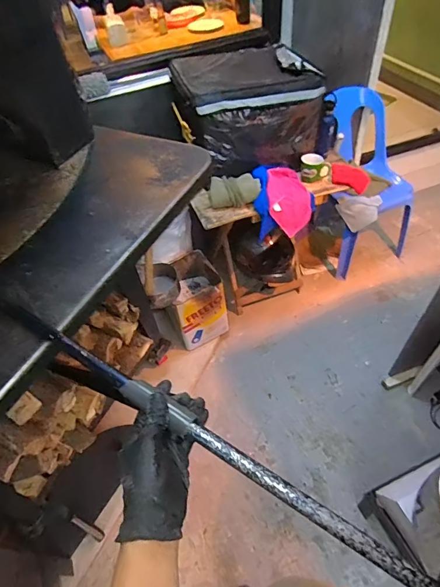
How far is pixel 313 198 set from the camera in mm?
1444

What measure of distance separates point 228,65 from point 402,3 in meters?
1.535

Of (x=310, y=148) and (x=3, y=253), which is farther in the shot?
(x=310, y=148)

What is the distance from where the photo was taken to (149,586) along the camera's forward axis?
0.342 metres

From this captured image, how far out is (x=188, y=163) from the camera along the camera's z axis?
789mm

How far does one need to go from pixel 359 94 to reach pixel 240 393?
1.417m

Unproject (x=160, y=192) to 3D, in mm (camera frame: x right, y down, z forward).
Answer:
(-113, -192, 726)

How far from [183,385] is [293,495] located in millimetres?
1380

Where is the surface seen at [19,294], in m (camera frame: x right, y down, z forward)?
(-0.304, 0.002, 0.579)

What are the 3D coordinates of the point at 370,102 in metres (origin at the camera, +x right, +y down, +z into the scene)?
(0.698, -0.888, 1.773)

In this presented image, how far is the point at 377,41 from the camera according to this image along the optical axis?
167.7cm

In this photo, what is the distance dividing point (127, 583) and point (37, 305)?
0.381m

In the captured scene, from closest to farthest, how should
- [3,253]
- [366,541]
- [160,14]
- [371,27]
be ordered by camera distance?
[366,541] < [3,253] < [371,27] < [160,14]

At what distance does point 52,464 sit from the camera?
3.807ft

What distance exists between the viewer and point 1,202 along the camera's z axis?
722 millimetres

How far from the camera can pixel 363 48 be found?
5.570ft

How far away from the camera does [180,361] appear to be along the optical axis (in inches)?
68.17

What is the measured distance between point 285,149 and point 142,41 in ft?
3.933

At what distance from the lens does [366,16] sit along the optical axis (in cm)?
159.4

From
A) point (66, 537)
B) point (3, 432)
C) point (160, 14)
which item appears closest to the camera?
point (3, 432)

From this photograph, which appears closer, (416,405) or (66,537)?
(66,537)

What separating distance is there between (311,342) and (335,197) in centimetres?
69.6
